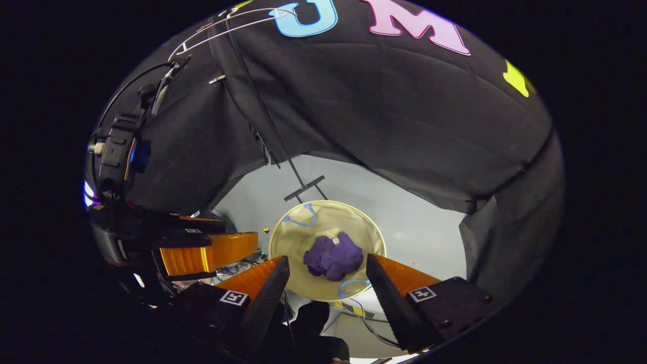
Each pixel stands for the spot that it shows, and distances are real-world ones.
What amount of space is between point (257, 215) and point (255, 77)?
91.7 cm

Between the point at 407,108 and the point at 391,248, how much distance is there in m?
0.664

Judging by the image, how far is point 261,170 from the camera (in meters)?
1.157

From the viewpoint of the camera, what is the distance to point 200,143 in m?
0.733

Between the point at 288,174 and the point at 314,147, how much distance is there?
0.893 feet

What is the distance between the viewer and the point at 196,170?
78.0 cm

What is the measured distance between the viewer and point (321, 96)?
25.00 inches

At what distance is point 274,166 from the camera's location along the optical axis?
1.145 meters

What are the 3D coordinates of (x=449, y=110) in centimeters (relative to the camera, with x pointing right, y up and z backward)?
(43.9, 30.0, -37.8)

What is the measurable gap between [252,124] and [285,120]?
8.85 inches

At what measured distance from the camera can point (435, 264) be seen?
517 mm

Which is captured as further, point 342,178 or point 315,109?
point 342,178

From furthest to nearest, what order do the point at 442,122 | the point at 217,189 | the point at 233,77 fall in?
the point at 217,189 → the point at 233,77 → the point at 442,122

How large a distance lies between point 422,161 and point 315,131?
62.9 cm

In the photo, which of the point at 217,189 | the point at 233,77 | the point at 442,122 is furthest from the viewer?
the point at 217,189

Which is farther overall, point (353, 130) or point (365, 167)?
point (365, 167)

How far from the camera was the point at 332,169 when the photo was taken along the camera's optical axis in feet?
3.209

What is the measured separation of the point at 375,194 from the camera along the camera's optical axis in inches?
31.82

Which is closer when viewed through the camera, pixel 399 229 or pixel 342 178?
pixel 399 229

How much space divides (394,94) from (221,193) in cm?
124.9

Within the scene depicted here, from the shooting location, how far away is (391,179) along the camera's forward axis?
816mm

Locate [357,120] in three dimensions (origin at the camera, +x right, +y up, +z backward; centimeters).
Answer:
(14.8, 33.3, -66.0)

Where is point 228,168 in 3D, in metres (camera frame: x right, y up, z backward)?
(-0.677, 0.138, -1.000)
